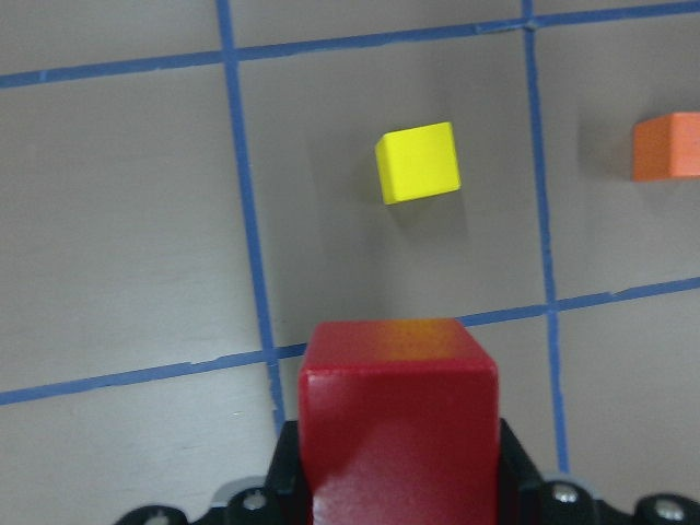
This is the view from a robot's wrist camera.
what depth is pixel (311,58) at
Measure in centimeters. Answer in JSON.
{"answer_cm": 40.0}
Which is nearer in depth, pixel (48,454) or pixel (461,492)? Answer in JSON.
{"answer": "pixel (461,492)"}
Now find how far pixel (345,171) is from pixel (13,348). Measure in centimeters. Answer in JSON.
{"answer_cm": 29.3}
